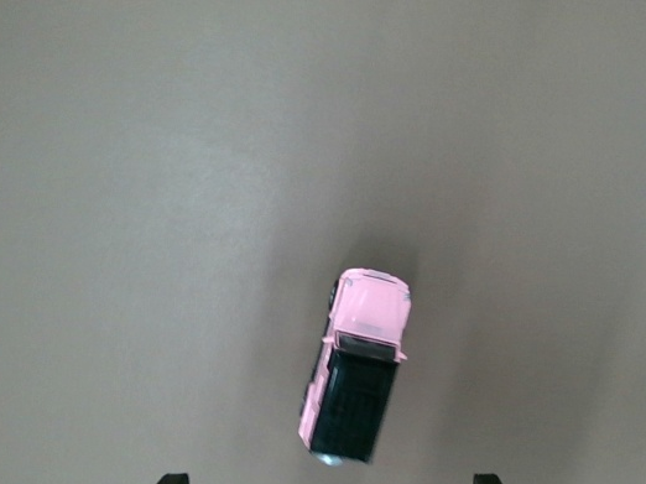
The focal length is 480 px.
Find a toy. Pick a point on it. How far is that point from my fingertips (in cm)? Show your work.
Where the fingertips would meet: at (332, 483), depth: about 16.4 cm
Toy: at (343, 407), depth: about 30.1 cm
Ahead = object depth - fingertip depth = 30.1 - 16.4 = 13.7 cm
Right of the fingertips: about -0.2 cm
Down from the fingertips: about 0.4 cm
Distance = sqrt(ahead^2 + right^2 + down^2) = sqrt(13.7^2 + (-0.2)^2 + 0.4^2) = 13.7 cm
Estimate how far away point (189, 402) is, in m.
0.333
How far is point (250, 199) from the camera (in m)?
0.318
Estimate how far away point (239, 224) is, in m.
0.319
